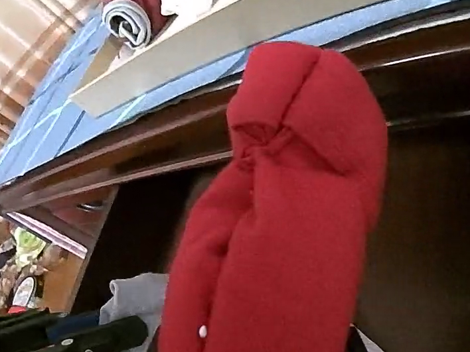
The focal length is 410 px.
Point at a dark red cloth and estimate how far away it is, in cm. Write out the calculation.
Location: (269, 257)
Opposite edges: (169, 280), (348, 326)
Size in pixels = sqrt((348 - 169)^2 + (326 - 280)^2) = 185 px
Real size: about 4.6 cm
Depth = focal length * real size / size in pixels = 410 * 4.6 / 185 = 10.2 cm
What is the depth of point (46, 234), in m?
0.69
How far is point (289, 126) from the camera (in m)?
0.10
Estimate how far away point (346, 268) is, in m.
0.10
